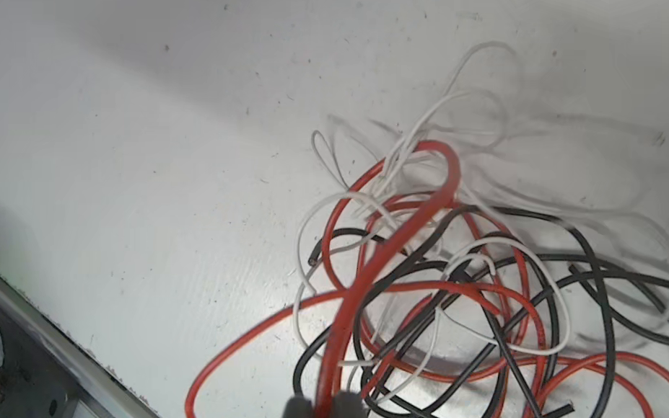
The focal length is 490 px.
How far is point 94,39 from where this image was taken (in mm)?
341

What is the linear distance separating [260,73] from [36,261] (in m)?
0.22

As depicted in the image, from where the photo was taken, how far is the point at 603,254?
8.50 inches

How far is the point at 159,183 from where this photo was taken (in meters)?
0.31

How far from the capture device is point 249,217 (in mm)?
289

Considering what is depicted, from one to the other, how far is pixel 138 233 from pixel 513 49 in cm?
24.9

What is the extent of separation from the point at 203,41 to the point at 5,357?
254 mm

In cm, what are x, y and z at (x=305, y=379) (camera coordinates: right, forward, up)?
(-1.6, 27.2, -8.4)

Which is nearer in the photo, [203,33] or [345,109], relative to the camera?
[345,109]

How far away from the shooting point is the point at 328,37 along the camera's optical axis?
0.27m

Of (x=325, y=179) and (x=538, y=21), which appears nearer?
(x=538, y=21)

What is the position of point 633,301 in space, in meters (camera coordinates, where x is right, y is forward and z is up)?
(0.121, 0.211, -0.033)

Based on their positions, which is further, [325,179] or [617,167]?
[325,179]

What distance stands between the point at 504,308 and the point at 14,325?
32.4 cm

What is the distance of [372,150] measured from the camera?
0.26 metres

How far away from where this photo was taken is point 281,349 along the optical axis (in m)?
0.28

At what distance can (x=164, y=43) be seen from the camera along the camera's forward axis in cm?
31.5

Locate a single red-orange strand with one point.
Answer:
[410, 233]
